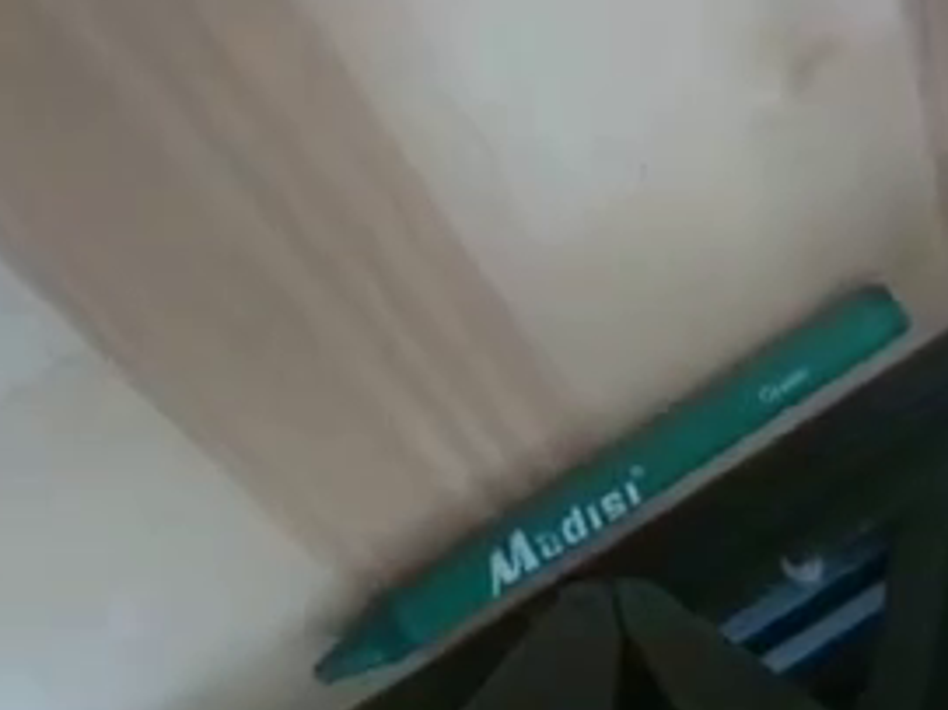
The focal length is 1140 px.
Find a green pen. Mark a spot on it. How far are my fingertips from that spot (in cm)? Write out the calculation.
Where the fingertips would meet: at (615, 629), depth ≈ 10.9 cm
Green pen: at (519, 547), depth ≈ 14.9 cm
Ahead = object depth − fingertip depth = 14.9 − 10.9 = 4.0 cm
Right of the fingertips ≈ -0.9 cm
Down from the fingertips ≈ -0.4 cm
Distance = √(ahead² + right² + down²) = √(4.0² + (-0.9)² + (-0.4)²) = 4.1 cm
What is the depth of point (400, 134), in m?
0.111
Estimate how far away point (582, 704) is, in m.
0.079
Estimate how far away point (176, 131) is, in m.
0.103
